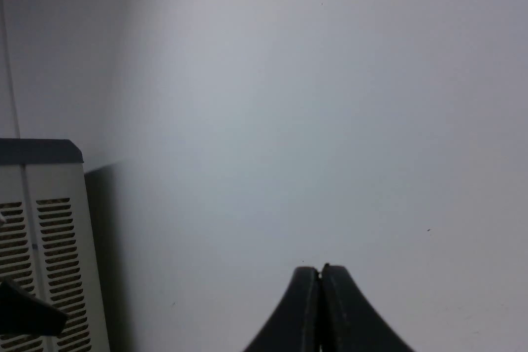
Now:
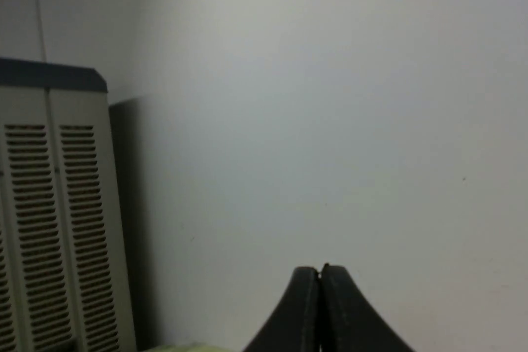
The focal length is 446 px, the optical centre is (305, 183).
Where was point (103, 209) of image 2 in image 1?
[82, 282]
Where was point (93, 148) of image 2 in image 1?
[70, 220]
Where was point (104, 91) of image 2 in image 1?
[79, 161]
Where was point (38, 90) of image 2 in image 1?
[14, 167]
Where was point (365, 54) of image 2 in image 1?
[329, 122]
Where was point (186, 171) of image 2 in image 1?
[165, 237]
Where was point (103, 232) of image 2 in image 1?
[83, 306]
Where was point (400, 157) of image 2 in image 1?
[370, 215]
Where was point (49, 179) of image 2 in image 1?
[27, 257]
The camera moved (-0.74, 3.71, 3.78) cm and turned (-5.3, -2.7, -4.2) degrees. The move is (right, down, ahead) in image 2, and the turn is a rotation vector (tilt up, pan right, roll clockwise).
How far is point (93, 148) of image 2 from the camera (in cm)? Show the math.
In image 1: (70, 220)
Lens distortion: small
With the camera's turn undone = (70, 220) rotated by (5.3, 2.7, 4.2) degrees = (96, 162)
Shift in y = 162 - 148 = 14 px
Pixels from centre = 162 - 183 = -21 px
Depth = (focal length · move down - pixels from centre · move ahead) / shift = (446 · 3.71 - (-21) · 3.78) / 14 = (1654.66 - (-79.38)) / 14 = 1734.04 / 14 = 123.9 cm
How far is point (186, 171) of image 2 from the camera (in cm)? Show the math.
In image 1: (165, 237)
Lens distortion: small
With the camera's turn undone = (165, 237) rotated by (5.3, 2.7, 4.2) degrees = (187, 186)
Shift in y = 186 - 171 = 15 px
Pixels from centre = 186 - 183 = 3 px
Depth = (focal length · move down - pixels from centre · move ahead) / shift = (446 · 3.71 - 3 · 3.78) / 15 = (1654.66 - 11.34) / 15 = 1643.32 / 15 = 109.6 cm
